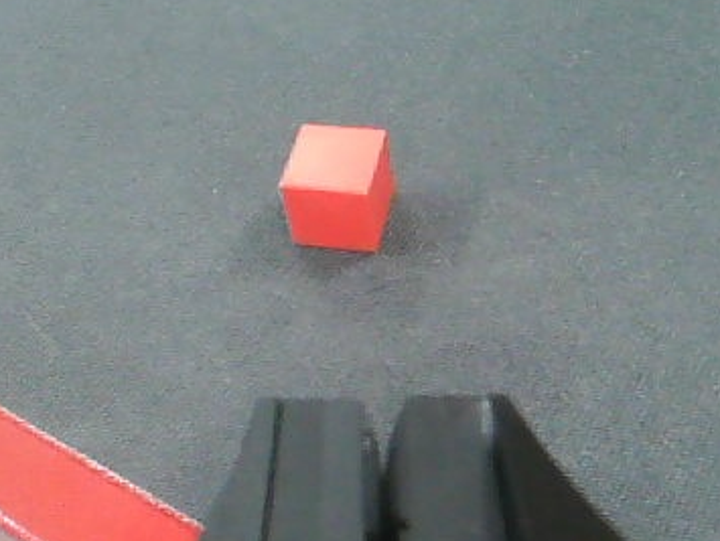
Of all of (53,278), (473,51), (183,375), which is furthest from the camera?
(473,51)

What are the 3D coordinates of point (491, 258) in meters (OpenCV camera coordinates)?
(0.050, -0.005, 0.377)

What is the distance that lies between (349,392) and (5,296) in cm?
14.4

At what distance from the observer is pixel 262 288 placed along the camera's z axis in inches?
14.99

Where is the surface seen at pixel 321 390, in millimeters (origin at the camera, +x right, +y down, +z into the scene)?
(-13, 41, 350)

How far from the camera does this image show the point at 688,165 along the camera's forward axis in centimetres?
39.5

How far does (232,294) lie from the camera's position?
1.249 feet

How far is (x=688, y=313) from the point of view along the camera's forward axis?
1.158 ft

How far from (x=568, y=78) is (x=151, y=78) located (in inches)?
7.59

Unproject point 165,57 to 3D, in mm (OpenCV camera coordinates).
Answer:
(-93, -102, 474)

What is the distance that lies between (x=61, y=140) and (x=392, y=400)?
0.203m

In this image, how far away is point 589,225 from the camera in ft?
1.254

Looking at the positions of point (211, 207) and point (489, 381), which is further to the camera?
point (211, 207)

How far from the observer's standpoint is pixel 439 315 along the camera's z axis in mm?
365

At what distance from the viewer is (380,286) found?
0.375 m

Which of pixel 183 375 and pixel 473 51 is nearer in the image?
pixel 183 375

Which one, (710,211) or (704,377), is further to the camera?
(710,211)

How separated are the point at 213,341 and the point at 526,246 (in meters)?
0.122

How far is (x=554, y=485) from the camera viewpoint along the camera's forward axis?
99 millimetres

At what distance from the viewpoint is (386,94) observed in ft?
1.449

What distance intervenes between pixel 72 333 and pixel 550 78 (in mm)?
228

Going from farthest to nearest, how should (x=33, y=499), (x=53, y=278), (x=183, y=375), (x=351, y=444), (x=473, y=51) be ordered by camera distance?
(x=473, y=51), (x=53, y=278), (x=183, y=375), (x=33, y=499), (x=351, y=444)

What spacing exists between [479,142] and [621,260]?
8.2 centimetres
